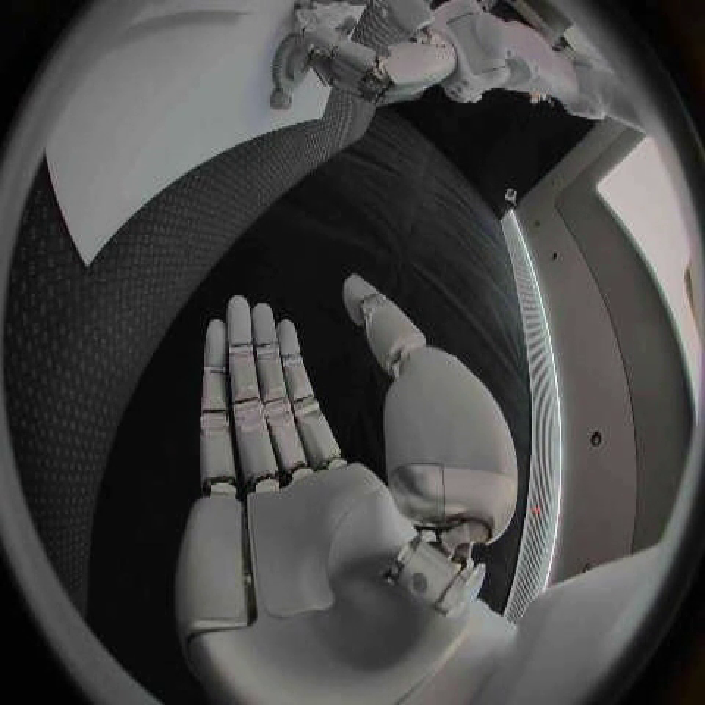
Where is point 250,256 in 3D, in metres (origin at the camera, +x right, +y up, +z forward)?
(-0.153, 0.120, 0.277)

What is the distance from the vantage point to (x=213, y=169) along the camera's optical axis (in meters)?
0.142

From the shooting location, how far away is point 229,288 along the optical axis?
250mm

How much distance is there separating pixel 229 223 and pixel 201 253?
2.13 inches

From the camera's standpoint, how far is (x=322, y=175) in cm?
38.7

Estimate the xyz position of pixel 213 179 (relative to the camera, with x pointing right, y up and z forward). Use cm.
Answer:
(-14.2, 14.6, 15.1)

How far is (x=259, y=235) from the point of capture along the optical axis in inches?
11.43

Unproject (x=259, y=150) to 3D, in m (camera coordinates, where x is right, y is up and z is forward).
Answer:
(-0.112, 0.205, 0.187)

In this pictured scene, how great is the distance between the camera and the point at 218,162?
0.141 meters

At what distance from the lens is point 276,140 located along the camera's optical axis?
0.671 ft

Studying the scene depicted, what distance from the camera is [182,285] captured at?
7.49 inches

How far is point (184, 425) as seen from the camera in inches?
7.25

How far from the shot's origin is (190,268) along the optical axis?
0.190m
